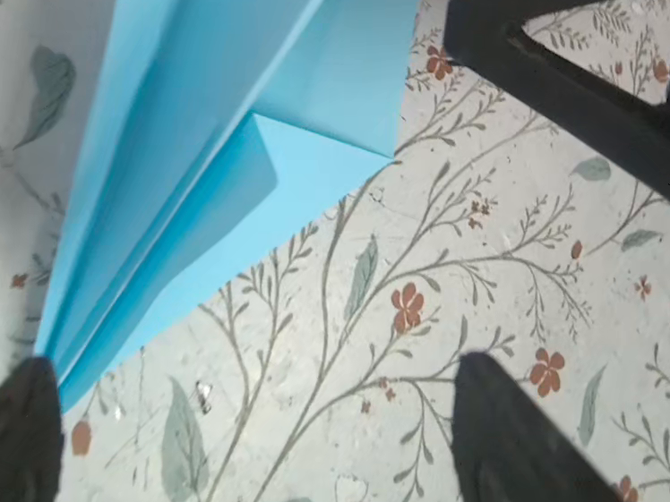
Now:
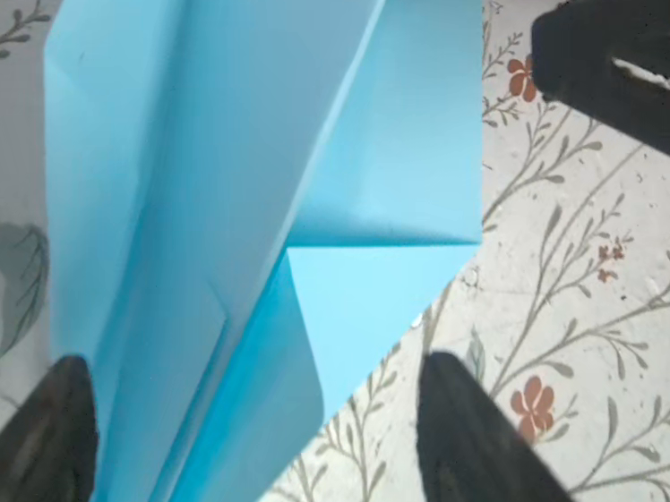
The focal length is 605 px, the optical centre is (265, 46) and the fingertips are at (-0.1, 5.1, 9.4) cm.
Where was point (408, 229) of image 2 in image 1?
[339, 132]
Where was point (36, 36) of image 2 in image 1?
out of view
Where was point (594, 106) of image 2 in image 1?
[487, 68]
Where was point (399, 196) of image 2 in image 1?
[336, 108]
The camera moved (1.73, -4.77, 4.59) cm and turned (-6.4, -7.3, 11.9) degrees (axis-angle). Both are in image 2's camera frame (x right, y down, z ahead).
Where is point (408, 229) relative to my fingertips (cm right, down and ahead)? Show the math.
Same point in image 1: (339, 132)
Lens distortion: small
With the camera's turn undone = (339, 132) rotated by (6.4, 7.3, -11.9) degrees = (427, 40)
Disparity in y = 40 - 229 = -189 px
Pixels from centre = 40 - 46 = -6 px
Depth = (focal length * move down - pixels from centre * move ahead) / disparity = (605 * (-4.77) - (-6) * 4.59) / (-189) = (-2885.85 - (-27.54)) / (-189) = -2858.31 / (-189) = 15.1 cm
Right of the camera ~ 3.6 cm
Down from the camera ~ 4.3 cm
Offset = (right, down, depth) - fingertips = (3.6, 4.3, 15.1) - (-0.1, 5.1, 9.4) = (3.7, -0.8, 5.7) cm
Between the fingers? no
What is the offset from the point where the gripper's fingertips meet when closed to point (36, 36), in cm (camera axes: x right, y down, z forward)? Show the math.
Same point in image 1: out of view, so can't triangulate
Depth ~ 14.7 cm
Right of the camera = (x - centre x) * depth / focal length = (36 - 265) * 14.7 / 605 = -5.6 cm
Down from the camera = (y - centre y) * depth / focal length = (36 - 46) * 14.7 / 605 = -0.2 cm
Offset = (right, down, depth) - fingertips = (-5.6, -0.2, 14.7) - (-0.1, 5.1, 9.4) = (-5.5, -5.3, 5.3) cm
Between the fingers? no
